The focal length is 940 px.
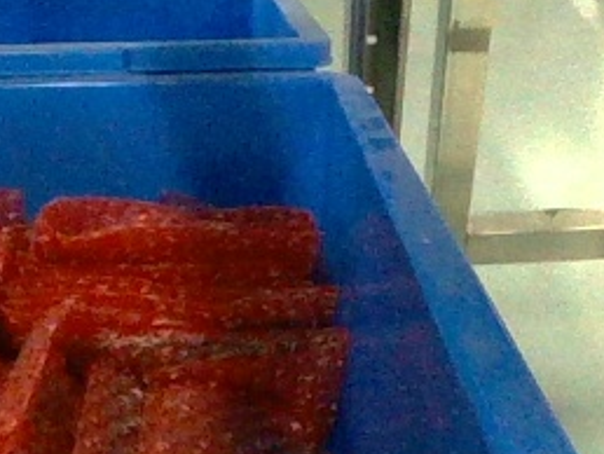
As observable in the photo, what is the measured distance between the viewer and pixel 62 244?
0.42 m

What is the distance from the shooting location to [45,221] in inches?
16.59

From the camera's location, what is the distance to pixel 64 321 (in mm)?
386

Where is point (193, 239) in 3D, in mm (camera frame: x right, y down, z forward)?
(-50, 6, 433)

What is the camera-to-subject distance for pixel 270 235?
0.44m

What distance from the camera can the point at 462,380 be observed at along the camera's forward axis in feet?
0.72

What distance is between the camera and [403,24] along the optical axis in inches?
31.93

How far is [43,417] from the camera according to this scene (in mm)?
345

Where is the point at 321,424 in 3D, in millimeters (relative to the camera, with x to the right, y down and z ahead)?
(9, 91, 431)

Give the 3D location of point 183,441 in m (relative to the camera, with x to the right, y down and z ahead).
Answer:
(-0.046, 0.083, 0.362)

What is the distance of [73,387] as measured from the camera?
376 mm

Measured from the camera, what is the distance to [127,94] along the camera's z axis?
0.51 m
